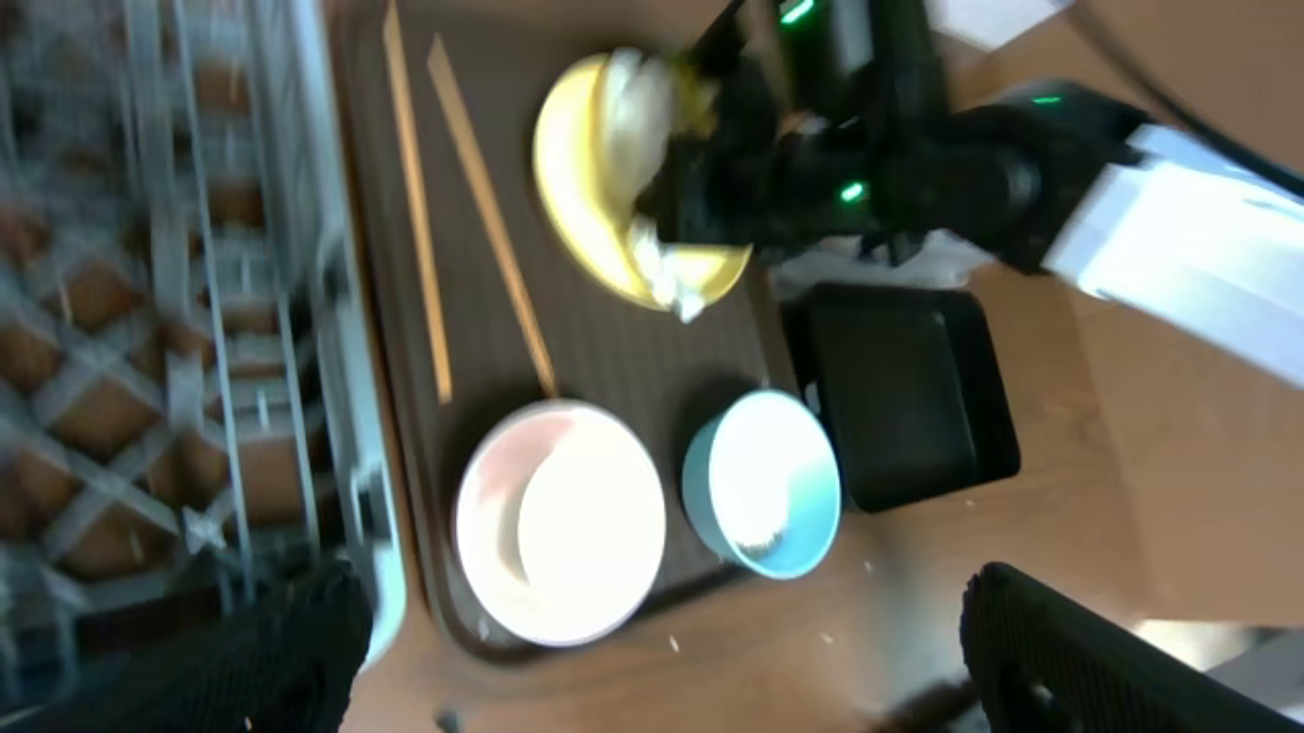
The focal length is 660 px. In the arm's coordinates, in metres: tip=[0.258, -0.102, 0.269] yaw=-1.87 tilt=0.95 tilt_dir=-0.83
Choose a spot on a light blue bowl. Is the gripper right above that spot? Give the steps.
Light blue bowl: pixel (763, 440)
Where the gripper would land: (307, 588)
Offset right in the image ~ 0.281 m
Offset up in the image ~ 0.106 m
Image right, in the arm's axes = (cos(yaw), sin(yaw)) = (cos(-1.87), sin(-1.87)) = (-0.295, -0.956)
Image up, in the arm's axes = (-sin(yaw), cos(yaw)) = (0.956, -0.295)
Move = offset right * image right + offset up * image up = 0.281 * (-0.295, -0.956) + 0.106 * (0.956, -0.295) = (0.018, -0.300) m
New position = tip + move = (0.258, -0.102) + (0.018, -0.300) = (0.276, -0.402) m
Distance to move = sqrt(0.018**2 + (-0.300)**2) = 0.301 m
Lined up (within 0.02 m)? 0.301 >= 0.02, so no
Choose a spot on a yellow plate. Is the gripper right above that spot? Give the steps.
Yellow plate: pixel (591, 224)
Where the gripper would land: (307, 588)
Offset right in the image ~ 0.138 m
Offset up in the image ~ 0.238 m
Image right, in the arm's axes = (cos(yaw), sin(yaw)) = (cos(-1.87), sin(-1.87)) = (-0.295, -0.956)
Image up, in the arm's axes = (-sin(yaw), cos(yaw)) = (0.956, -0.295)
Move = offset right * image right + offset up * image up = 0.138 * (-0.295, -0.956) + 0.238 * (0.956, -0.295) = (0.187, -0.202) m
New position = tip + move = (0.258, -0.102) + (0.187, -0.202) = (0.445, -0.304) m
Distance to move = sqrt(0.187**2 + (-0.202)**2) = 0.275 m
Lined up (within 0.02 m)? 0.275 >= 0.02, so no
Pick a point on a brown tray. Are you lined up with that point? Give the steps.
Brown tray: pixel (663, 369)
Where the gripper would land: (307, 588)
Offset right in the image ~ 0.202 m
Offset up in the image ~ 0.148 m
Image right, in the arm's axes = (cos(yaw), sin(yaw)) = (cos(-1.87), sin(-1.87)) = (-0.295, -0.956)
Image up, in the arm's axes = (-sin(yaw), cos(yaw)) = (0.956, -0.295)
Move = offset right * image right + offset up * image up = 0.202 * (-0.295, -0.956) + 0.148 * (0.956, -0.295) = (0.082, -0.237) m
New position = tip + move = (0.258, -0.102) + (0.082, -0.237) = (0.340, -0.339) m
Distance to move = sqrt(0.082**2 + (-0.237)**2) = 0.251 m
Lined up (within 0.02 m)? 0.251 >= 0.02, so no
